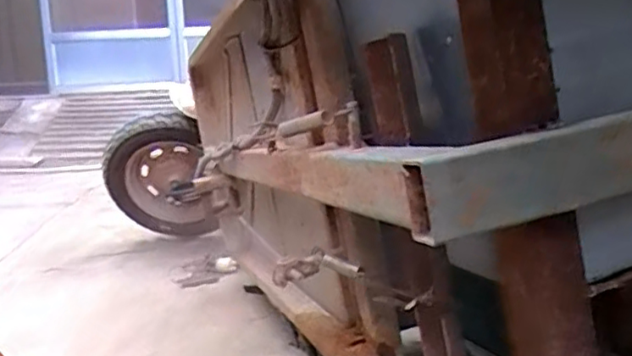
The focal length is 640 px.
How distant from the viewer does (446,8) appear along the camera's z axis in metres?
0.469

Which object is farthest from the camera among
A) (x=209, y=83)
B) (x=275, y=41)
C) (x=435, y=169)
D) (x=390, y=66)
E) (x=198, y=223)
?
(x=198, y=223)

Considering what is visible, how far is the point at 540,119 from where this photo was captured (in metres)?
0.424

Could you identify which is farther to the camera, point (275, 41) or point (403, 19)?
point (275, 41)

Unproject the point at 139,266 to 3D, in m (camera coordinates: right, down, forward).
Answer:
(-0.449, 0.225, 1.632)

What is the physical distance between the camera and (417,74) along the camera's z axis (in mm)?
554

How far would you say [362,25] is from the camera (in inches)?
24.42

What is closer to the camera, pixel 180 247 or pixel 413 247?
pixel 413 247

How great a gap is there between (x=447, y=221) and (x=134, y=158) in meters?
1.456

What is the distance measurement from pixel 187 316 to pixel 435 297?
0.877 metres

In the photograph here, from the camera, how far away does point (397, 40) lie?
1.623ft

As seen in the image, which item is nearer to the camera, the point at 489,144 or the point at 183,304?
the point at 489,144

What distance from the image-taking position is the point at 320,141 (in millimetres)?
706

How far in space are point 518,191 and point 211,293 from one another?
1.100m

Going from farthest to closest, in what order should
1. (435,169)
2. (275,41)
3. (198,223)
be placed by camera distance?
(198,223)
(275,41)
(435,169)

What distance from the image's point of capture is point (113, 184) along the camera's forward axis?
5.723ft

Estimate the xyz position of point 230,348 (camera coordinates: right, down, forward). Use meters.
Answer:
(-0.150, 0.298, 1.118)

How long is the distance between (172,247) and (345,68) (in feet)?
3.771

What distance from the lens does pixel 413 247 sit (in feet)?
1.760

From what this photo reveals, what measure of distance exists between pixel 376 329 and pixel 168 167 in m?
1.116

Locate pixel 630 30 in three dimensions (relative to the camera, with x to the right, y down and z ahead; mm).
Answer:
(195, -91, 398)

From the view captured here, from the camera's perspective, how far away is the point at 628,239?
419 mm

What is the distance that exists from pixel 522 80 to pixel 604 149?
70mm
